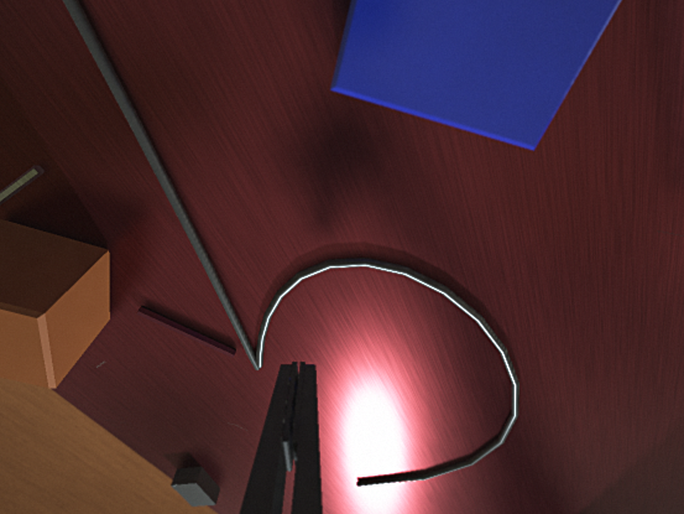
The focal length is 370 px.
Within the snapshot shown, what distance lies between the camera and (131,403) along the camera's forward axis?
18.8 cm

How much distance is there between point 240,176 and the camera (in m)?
0.119

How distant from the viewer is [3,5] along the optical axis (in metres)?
0.094

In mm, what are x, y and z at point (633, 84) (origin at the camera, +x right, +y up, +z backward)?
(80, 47, -103)

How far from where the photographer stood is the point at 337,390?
0.179m

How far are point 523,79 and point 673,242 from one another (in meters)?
0.108

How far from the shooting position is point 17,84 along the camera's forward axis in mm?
104

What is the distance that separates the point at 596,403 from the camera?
0.180 metres

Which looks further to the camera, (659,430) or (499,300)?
(659,430)

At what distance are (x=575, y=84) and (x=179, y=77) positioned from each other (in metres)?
0.110

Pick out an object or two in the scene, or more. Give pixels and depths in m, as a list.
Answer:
- cube [20, 302]: 0.105 m
- block [475, 41]: 0.062 m

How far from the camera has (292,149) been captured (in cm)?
11.4

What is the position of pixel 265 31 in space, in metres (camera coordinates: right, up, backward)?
(-0.020, 0.059, -0.097)

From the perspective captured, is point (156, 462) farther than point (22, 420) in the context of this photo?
No

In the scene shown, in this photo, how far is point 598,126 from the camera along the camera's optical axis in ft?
0.357

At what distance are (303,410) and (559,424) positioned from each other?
0.548 ft

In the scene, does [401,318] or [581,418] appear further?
[581,418]

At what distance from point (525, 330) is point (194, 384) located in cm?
15.5
